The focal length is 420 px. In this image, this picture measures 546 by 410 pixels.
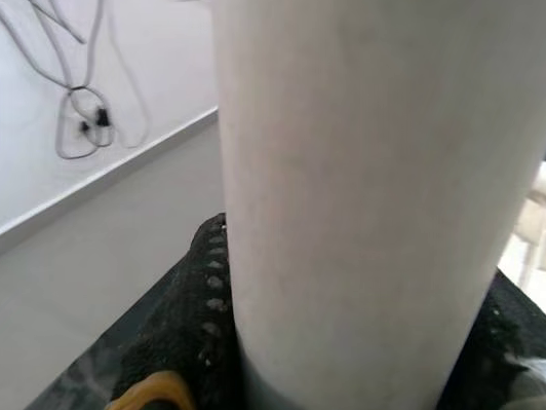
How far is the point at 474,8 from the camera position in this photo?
0.038 metres

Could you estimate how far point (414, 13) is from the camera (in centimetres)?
4.0

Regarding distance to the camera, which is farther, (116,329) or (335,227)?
(116,329)

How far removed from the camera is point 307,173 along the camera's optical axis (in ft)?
0.167

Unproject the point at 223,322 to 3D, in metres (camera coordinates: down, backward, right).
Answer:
(0.018, -0.063, -0.007)

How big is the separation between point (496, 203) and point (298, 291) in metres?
0.028

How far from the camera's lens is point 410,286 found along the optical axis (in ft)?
0.174

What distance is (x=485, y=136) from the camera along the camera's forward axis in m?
0.045

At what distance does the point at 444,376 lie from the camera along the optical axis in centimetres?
5.9

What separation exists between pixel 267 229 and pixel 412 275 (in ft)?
0.065

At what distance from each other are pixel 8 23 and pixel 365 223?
127.3 centimetres

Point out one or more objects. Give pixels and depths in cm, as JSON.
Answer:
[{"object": "leg", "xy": [398, 190], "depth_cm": 4.9}]

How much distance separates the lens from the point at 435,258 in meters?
0.053

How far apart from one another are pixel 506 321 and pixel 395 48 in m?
0.044

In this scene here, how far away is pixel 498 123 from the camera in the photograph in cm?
4.4

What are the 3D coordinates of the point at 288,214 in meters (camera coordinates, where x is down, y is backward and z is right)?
(0.001, -0.053, 0.002)

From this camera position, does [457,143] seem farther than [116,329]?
No

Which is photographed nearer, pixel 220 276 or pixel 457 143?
pixel 457 143
